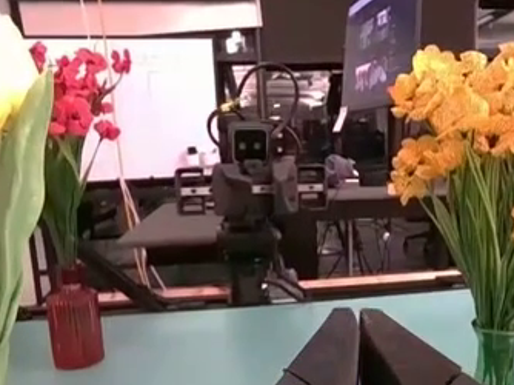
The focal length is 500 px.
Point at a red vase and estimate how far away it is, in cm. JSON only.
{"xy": [71, 302], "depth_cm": 57.6}
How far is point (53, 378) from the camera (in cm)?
56.7
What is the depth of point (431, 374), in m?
0.07
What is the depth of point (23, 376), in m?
0.57
